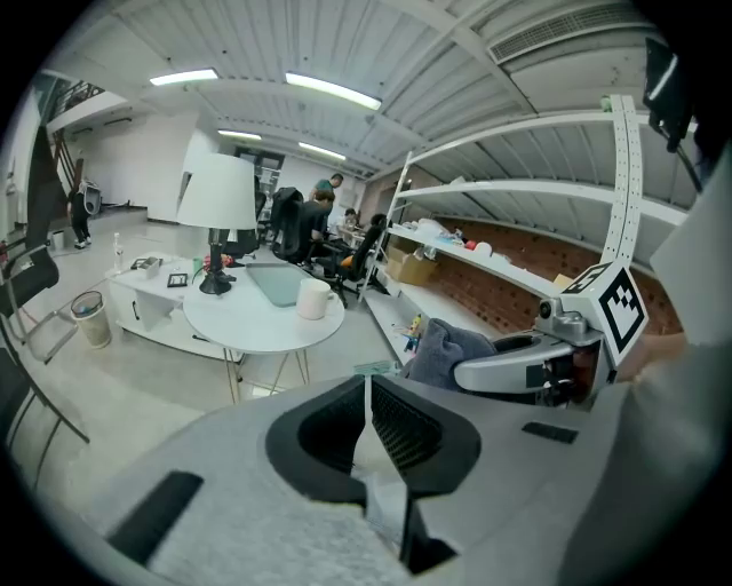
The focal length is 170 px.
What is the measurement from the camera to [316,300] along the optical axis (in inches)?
17.32

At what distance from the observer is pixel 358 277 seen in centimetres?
202.9

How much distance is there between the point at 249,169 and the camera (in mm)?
320

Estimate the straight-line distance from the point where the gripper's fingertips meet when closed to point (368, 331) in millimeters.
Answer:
1653

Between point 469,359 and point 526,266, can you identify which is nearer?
point 469,359

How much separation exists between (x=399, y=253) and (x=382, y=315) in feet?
2.390

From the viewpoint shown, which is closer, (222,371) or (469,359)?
(469,359)

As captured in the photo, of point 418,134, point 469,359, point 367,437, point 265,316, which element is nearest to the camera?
point 469,359

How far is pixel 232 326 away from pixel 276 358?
85.2 cm

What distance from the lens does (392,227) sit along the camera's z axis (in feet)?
6.048

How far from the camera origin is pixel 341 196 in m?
4.679

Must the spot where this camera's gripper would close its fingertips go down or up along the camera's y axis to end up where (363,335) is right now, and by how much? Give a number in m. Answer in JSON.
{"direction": "down", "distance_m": 0.369}

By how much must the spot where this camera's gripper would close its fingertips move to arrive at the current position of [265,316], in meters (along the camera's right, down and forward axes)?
(-0.264, 0.010, 0.297)

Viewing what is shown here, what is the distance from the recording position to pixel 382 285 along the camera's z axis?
9.504 feet

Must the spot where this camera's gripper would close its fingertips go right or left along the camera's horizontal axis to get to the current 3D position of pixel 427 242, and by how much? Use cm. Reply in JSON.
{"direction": "right", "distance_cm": 44.1}

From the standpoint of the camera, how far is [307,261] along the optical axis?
84.52 inches

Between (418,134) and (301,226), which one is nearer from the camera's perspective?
(301,226)

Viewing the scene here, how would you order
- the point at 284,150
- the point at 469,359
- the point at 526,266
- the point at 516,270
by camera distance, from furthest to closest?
the point at 284,150 → the point at 526,266 → the point at 516,270 → the point at 469,359

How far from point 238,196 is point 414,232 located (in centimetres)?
139.0

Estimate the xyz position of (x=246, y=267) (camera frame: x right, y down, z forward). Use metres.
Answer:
(-0.460, -0.095, 0.590)

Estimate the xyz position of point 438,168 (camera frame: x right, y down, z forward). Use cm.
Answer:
(76.4, -128.9, 151.1)

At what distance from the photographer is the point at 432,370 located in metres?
0.148

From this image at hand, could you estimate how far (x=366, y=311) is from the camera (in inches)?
81.96

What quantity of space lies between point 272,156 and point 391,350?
19.128 ft

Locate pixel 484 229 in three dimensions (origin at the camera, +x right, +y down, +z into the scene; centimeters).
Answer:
(110.1, -57.9, 137.3)

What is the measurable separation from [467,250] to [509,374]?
38.85 inches

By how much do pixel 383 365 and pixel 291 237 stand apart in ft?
5.489
